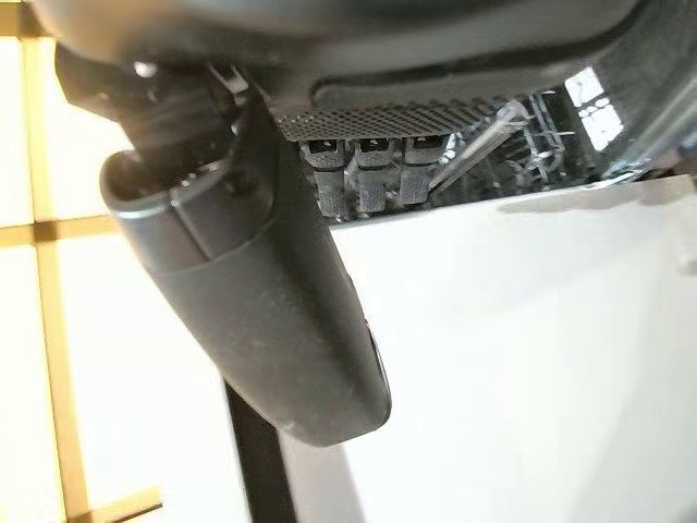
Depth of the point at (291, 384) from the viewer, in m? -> 0.071 m.
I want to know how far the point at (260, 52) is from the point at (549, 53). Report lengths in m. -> 0.042 m.
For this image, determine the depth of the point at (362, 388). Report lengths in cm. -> 7.9 cm.
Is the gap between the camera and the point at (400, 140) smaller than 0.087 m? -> No.
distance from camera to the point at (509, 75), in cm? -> 5.3 cm.
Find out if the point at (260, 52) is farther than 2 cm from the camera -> Yes.
